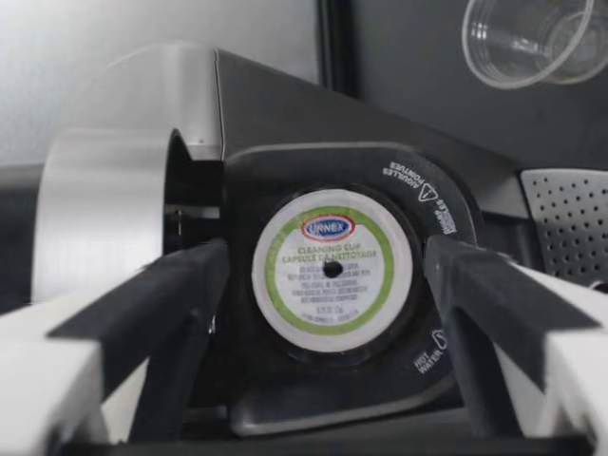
the capsule at (332, 270) depth (cm): 19.2
estimated depth of point (301, 397) (cm): 19.6
farther from camera (point (550, 261) vs point (567, 328)): point (550, 261)
point (415, 219) depth from viewpoint (cm): 19.2
point (293, 48) range from camera (cm): 64.7
